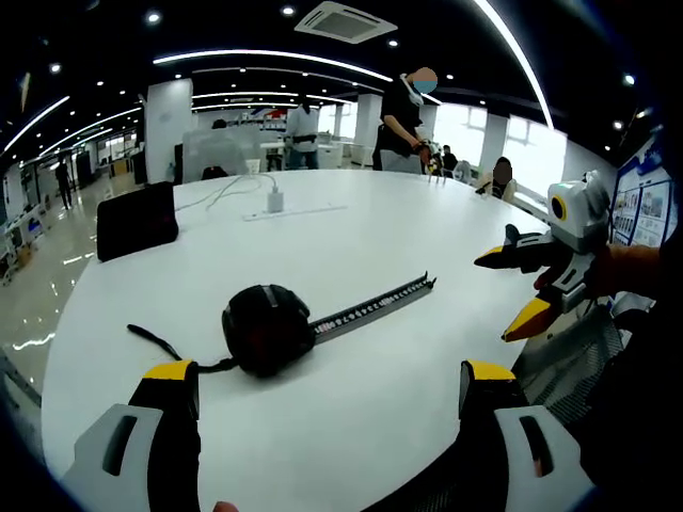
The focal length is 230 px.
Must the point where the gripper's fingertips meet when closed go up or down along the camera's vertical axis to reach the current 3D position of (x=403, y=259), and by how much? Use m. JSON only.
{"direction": "up", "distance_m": 0.061}

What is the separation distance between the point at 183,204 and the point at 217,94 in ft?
20.706

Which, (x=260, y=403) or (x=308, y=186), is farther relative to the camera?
(x=308, y=186)

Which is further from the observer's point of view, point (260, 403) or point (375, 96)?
point (375, 96)

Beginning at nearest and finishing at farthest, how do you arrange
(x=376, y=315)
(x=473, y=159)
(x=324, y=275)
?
(x=376, y=315), (x=324, y=275), (x=473, y=159)

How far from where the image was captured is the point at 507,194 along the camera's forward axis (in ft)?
5.447

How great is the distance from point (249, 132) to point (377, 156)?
94.6cm

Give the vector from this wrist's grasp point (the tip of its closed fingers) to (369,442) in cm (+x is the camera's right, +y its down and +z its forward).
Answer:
(2.8, 11.1, 4.4)

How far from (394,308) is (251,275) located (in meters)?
0.231

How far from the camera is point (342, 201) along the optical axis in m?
0.734

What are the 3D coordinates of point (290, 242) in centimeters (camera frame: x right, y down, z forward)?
(-9.3, -3.8, 46.0)

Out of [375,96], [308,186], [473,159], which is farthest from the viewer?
[375,96]

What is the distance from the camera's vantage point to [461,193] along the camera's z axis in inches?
49.40

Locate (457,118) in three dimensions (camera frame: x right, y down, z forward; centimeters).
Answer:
(338.3, -396.4, 470.1)

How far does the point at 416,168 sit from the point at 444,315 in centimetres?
159.7

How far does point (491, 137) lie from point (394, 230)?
599.4cm

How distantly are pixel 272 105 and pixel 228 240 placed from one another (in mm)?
6631

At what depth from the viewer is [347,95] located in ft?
17.548

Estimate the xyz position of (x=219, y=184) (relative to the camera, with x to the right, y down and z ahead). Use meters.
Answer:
(-0.507, -0.336, 0.850)

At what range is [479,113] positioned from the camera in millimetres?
4092

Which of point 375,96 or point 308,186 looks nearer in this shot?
point 308,186

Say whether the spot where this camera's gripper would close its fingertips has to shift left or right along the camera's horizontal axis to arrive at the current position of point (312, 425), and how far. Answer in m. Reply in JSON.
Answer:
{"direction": "left", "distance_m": 0.026}

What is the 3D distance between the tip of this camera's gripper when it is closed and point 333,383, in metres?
0.122

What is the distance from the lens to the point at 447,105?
479.1cm

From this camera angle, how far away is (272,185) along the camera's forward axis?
853 mm

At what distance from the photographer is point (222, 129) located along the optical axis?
38.29 inches

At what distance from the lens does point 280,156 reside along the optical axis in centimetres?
324.8
